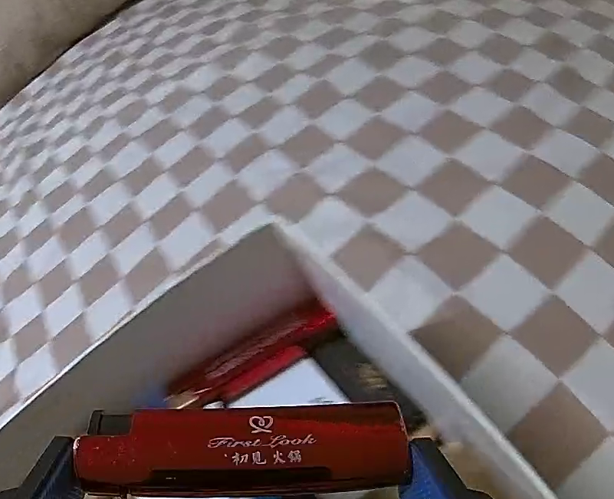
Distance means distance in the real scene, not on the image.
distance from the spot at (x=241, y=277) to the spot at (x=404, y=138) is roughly 8 in
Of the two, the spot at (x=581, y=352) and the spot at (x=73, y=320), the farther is the spot at (x=73, y=320).
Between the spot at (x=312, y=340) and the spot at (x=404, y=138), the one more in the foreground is the spot at (x=312, y=340).
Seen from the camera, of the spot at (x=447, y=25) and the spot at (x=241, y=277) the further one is the spot at (x=447, y=25).
